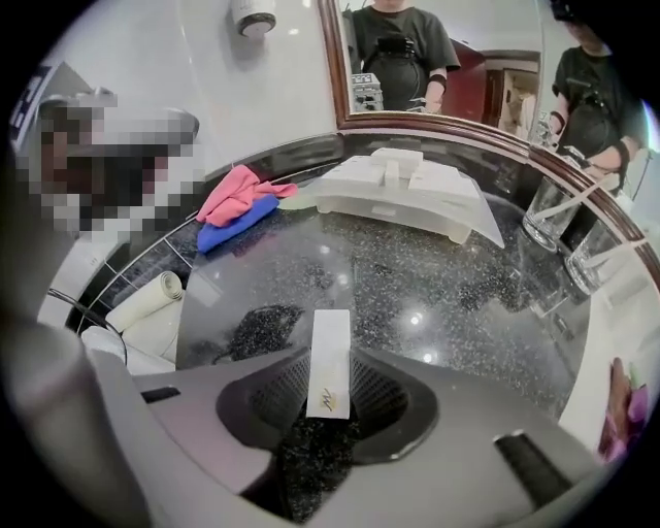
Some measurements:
closer to camera: the spot at (312, 191) or the narrow white toiletry packet located at (331, 355)?
Answer:
narrow white toiletry packet located at (331, 355)
How long would a straight line from the spot at (270, 281) to the narrow white toiletry packet located at (331, 355) be? Give it in inches. Number only.
Answer:
4.0
Of the spot at (270, 281) and the spot at (364, 176), which is a longer way from the camera?
Answer:
spot at (364, 176)
What's the camera depth reading for the spot at (465, 307)? Give it in inches. Number only.
Answer:
4.4
distance from camera to the spot at (359, 316)? Give it in inches. Number only.
Answer:
5.0
I'd like to know which is nearer the camera: the spot at (324, 358) or the spot at (204, 154).
Answer:
spot at (324, 358)
